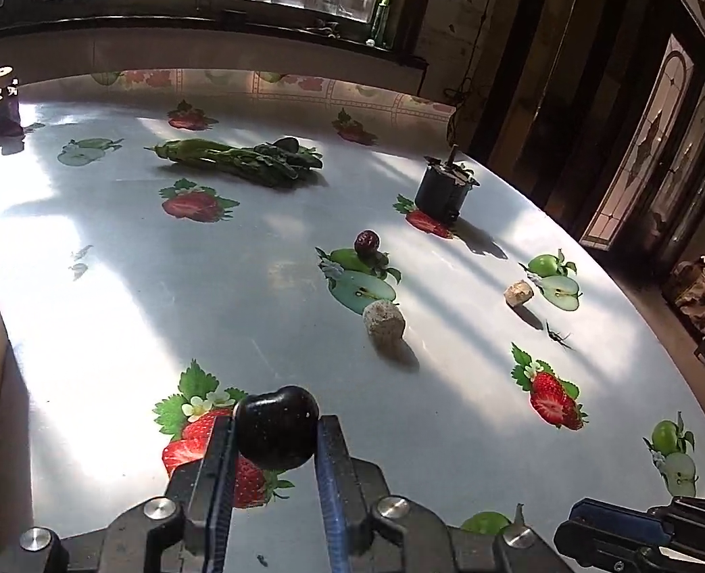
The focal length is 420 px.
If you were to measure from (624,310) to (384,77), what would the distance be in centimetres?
120.6

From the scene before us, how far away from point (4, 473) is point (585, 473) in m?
0.381

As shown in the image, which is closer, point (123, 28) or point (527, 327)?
point (527, 327)

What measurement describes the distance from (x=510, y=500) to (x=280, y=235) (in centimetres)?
28.7

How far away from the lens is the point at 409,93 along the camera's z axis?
1.412 metres

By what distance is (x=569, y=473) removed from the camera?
0.846 feet

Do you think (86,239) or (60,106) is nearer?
(86,239)

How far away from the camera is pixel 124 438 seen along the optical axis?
7.22 inches

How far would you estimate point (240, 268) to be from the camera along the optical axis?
31.9 centimetres

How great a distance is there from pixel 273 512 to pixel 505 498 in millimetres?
148

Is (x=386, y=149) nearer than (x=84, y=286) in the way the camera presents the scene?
No

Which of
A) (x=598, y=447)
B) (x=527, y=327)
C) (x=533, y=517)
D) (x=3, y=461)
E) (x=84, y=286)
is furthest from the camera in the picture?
(x=527, y=327)

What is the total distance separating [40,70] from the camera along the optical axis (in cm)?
85.9

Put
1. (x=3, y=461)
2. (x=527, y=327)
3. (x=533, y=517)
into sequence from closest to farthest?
(x=3, y=461)
(x=533, y=517)
(x=527, y=327)

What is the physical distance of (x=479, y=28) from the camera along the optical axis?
4.329 feet

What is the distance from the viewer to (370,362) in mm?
285

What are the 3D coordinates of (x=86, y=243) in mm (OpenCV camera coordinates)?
(-214, -40, 289)

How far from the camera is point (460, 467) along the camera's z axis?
0.238 m

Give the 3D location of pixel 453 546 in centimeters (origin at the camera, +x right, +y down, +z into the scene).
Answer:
(2.2, 4.9, 6.7)

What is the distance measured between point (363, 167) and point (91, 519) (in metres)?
0.528

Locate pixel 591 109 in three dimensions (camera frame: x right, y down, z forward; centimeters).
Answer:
(93.9, -67.3, 129.4)

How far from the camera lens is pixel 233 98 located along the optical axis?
1.970ft

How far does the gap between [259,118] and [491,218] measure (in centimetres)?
38.5
